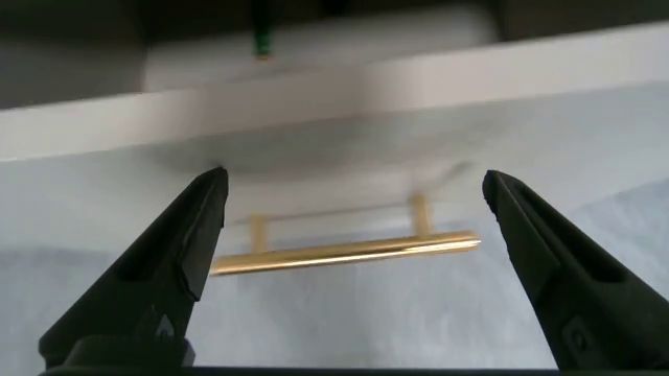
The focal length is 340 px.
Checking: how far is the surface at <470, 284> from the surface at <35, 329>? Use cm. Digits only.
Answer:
87.3
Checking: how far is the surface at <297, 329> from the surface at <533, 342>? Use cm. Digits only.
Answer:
42.9
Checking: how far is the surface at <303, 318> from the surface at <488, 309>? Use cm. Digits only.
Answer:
34.2
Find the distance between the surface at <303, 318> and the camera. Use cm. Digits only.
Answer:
64.9
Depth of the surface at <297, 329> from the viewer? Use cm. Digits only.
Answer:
64.4
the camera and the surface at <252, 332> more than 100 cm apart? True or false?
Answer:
false
